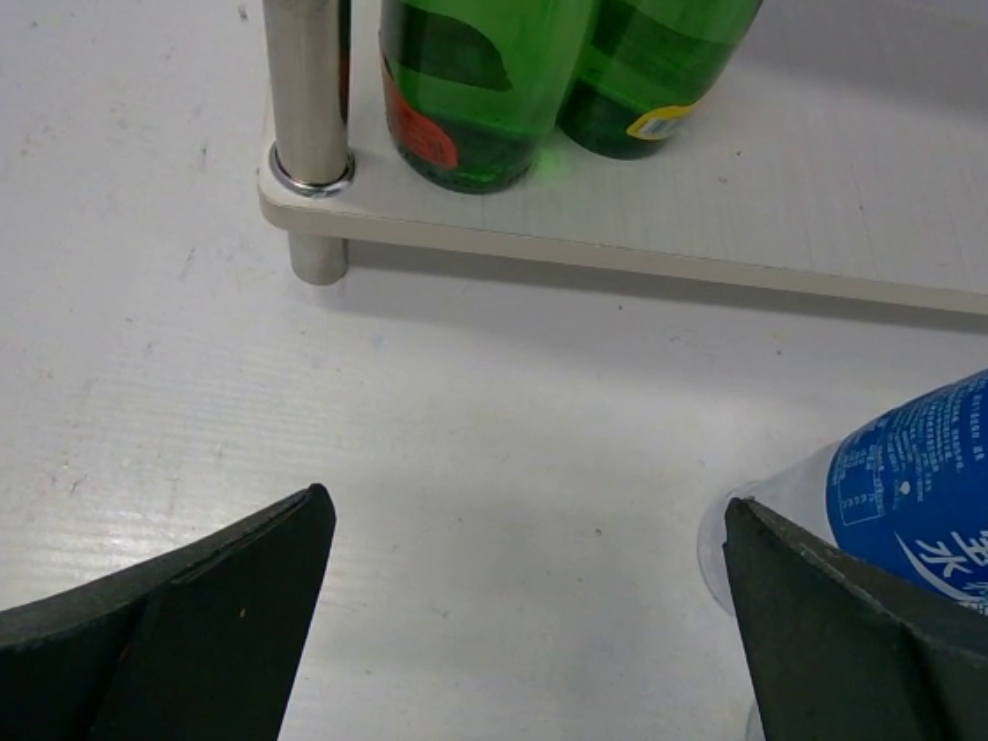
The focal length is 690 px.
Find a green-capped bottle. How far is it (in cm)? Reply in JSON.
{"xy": [479, 71], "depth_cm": 21.5}
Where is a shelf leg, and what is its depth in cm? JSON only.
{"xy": [311, 157], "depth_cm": 24.0}
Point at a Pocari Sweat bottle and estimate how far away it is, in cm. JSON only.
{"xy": [976, 493], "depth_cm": 17.9}
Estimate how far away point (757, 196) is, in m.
0.313
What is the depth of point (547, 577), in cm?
29.5
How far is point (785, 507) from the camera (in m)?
0.256
